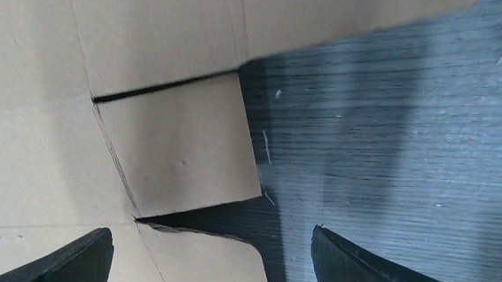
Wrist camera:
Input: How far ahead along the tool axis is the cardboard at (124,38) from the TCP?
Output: 5.0 centimeters.
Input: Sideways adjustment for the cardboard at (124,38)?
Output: Left 3.2 centimeters.
